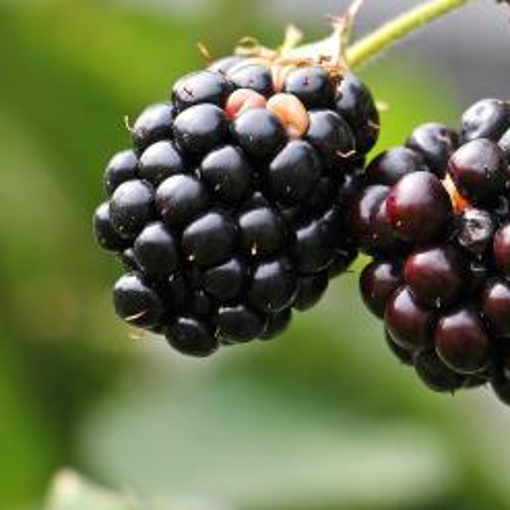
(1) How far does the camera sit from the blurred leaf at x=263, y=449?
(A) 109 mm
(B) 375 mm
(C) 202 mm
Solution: B
